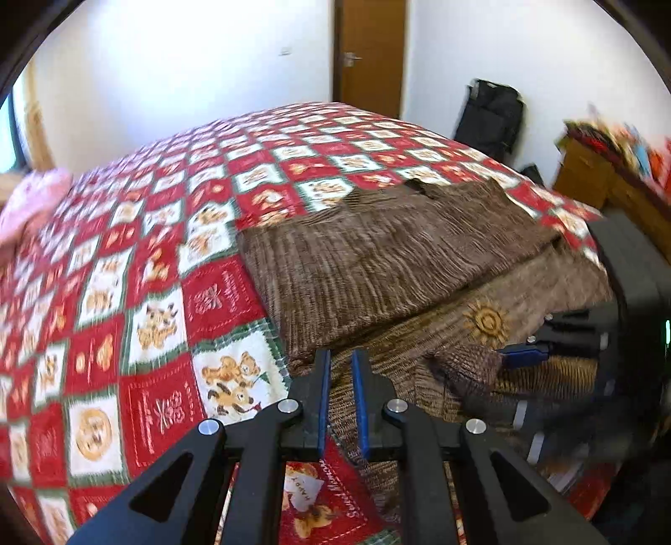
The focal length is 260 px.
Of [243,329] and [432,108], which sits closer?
[243,329]

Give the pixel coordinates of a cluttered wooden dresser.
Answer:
(608, 176)

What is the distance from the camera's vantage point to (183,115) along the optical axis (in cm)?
137.1

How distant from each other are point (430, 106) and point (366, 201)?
227.4cm

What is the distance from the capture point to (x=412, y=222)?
0.952 feet

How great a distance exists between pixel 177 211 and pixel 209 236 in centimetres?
11.6

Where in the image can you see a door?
(369, 55)

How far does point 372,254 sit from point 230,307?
5.65 inches

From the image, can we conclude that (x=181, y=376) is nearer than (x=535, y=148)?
Yes

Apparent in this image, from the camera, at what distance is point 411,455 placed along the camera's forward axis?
55 mm

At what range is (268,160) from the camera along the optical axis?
1.444 feet

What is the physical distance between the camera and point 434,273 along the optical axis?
0.237m

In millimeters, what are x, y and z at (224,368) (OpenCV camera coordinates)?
(-85, 59, 175)

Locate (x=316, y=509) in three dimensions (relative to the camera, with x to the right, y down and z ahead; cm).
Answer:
(-1.3, 13.6, 11.7)

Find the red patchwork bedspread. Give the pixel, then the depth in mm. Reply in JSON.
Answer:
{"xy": [126, 294], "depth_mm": 219}

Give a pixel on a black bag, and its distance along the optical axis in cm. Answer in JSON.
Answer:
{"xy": [491, 118], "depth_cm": 125.0}

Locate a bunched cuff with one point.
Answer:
[470, 369]

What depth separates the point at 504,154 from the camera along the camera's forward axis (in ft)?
4.662

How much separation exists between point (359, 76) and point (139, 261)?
253.2cm

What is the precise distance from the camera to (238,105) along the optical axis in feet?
5.167

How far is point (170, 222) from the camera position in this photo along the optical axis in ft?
1.010

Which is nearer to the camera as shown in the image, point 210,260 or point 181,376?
point 181,376

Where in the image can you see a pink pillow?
[29, 201]
